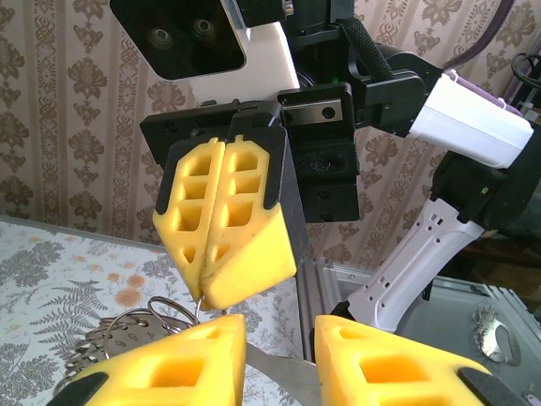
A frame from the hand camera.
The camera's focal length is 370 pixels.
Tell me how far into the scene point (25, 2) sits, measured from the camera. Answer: 591 millimetres
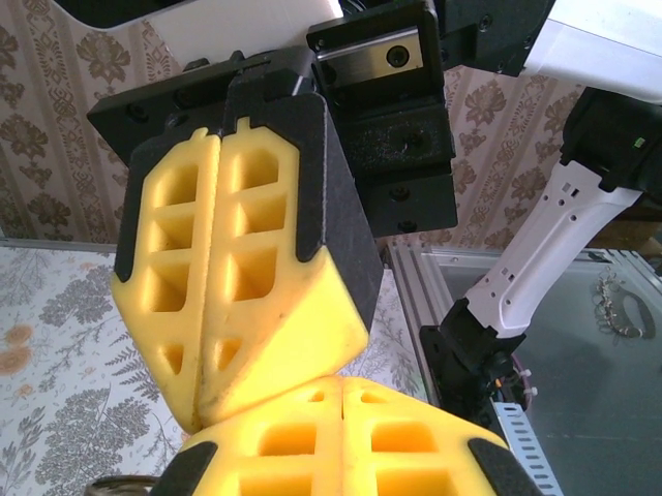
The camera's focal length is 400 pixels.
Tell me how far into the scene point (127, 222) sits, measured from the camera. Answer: 92 millimetres
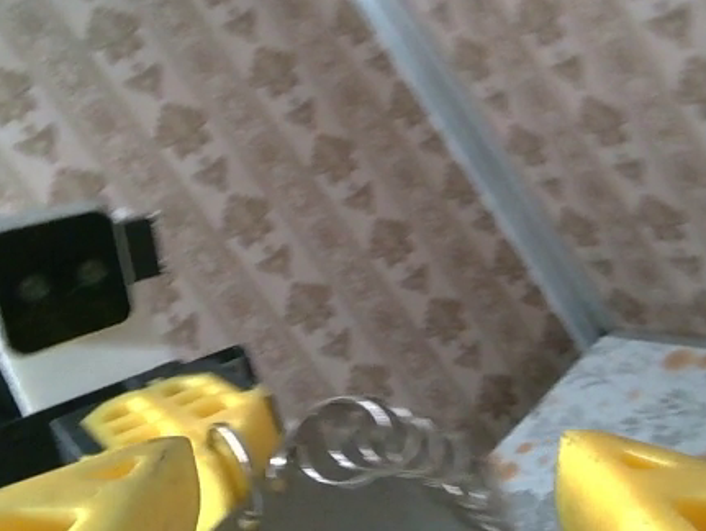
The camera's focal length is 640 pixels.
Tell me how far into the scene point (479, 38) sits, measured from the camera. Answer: 773 millimetres
